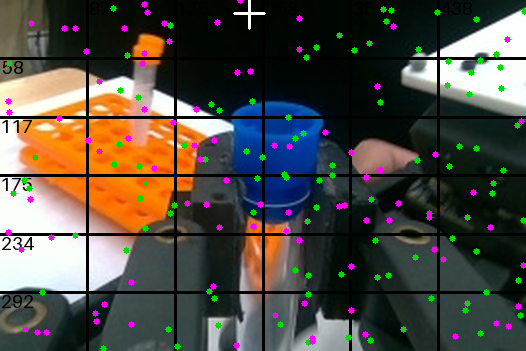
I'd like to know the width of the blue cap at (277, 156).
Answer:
1.8 cm
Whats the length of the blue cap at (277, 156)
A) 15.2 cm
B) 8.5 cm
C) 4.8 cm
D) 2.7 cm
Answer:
D
